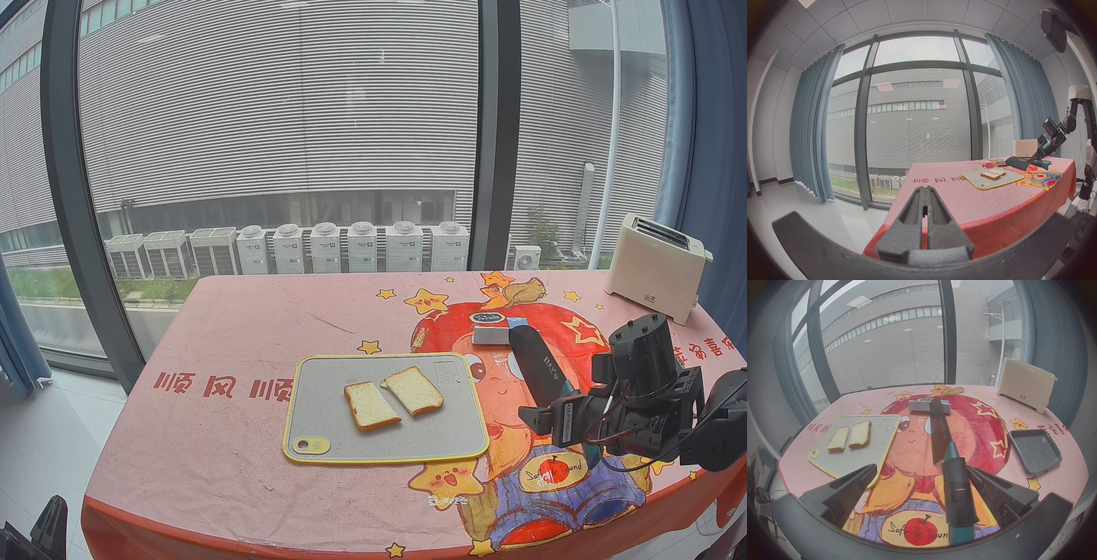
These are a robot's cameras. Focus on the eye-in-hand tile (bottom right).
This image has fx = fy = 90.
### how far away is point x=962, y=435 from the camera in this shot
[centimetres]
19.5

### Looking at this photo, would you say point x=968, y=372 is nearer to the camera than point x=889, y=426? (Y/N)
N

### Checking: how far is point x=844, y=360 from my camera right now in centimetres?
77.8

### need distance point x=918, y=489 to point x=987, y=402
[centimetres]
34.5

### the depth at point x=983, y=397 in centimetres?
33.1

